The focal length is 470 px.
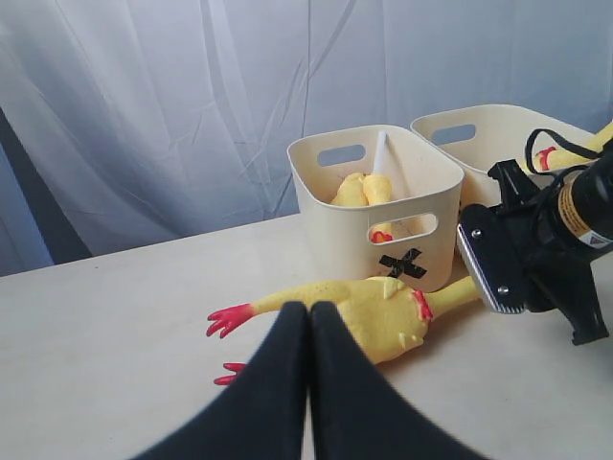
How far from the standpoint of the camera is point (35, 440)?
45.3cm

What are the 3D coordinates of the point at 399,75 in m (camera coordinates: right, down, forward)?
(0.175, -0.246, 0.874)

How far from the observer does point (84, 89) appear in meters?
0.814

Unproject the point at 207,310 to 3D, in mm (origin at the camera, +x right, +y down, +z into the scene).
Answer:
(-123, 129, 595)

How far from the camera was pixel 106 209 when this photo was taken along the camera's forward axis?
38.98 inches

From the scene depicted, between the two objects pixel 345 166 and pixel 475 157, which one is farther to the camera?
pixel 475 157

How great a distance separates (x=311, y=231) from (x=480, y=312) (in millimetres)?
217

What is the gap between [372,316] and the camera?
471mm

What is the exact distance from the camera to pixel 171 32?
765 millimetres

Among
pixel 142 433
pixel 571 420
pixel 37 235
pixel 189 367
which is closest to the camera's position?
pixel 571 420

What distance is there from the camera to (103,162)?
91.2cm

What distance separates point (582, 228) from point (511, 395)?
0.213 m

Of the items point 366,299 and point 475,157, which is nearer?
point 366,299

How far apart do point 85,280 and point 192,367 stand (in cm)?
27.1

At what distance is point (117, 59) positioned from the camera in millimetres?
783

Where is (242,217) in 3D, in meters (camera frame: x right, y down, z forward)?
(-0.128, 0.018, 0.965)

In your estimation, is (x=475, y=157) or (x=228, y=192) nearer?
(x=475, y=157)

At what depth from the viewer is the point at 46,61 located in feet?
2.589

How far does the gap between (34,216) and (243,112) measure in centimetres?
51.3

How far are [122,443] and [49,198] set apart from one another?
671mm

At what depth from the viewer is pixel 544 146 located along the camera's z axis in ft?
2.191

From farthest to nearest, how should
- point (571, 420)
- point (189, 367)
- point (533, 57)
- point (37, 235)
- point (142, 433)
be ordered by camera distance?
point (37, 235)
point (533, 57)
point (189, 367)
point (142, 433)
point (571, 420)

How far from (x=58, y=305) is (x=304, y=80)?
1.707ft
